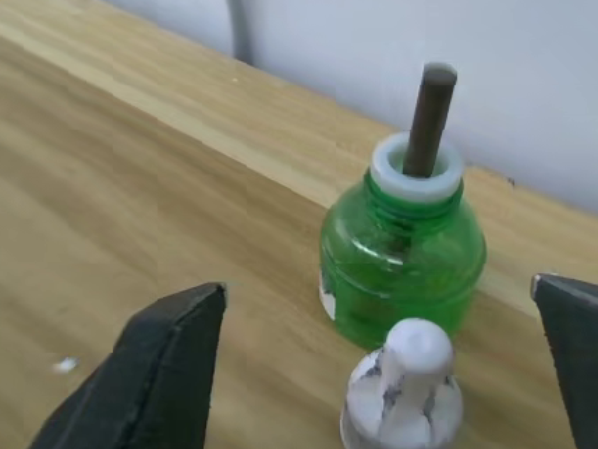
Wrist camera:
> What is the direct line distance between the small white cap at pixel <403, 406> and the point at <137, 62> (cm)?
21 centimetres.
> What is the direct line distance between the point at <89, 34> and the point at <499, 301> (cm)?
23 centimetres.
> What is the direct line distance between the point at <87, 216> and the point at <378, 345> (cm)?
11 centimetres.
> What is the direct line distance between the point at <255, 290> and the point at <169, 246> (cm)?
3 centimetres.
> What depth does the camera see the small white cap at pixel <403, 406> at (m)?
0.11 metres.
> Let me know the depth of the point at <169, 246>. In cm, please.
18 centimetres.
